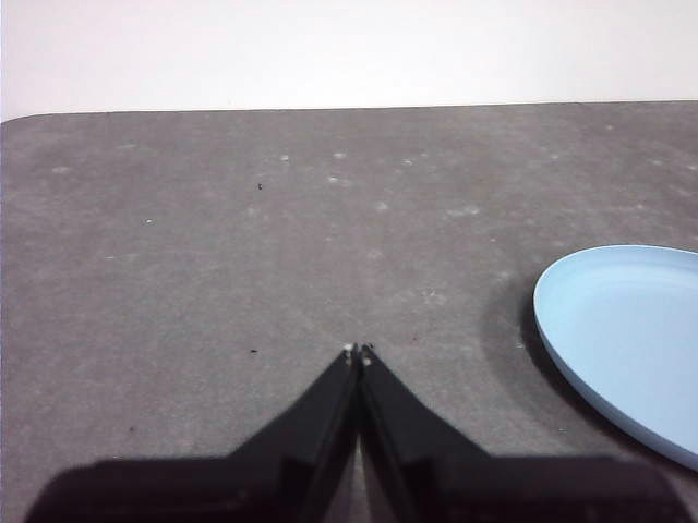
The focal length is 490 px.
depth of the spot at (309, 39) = 67.8 cm.
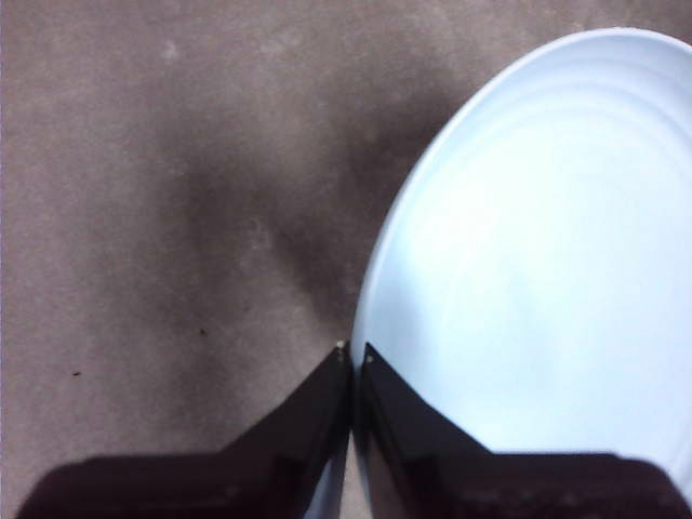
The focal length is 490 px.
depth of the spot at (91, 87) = 33.4 cm.
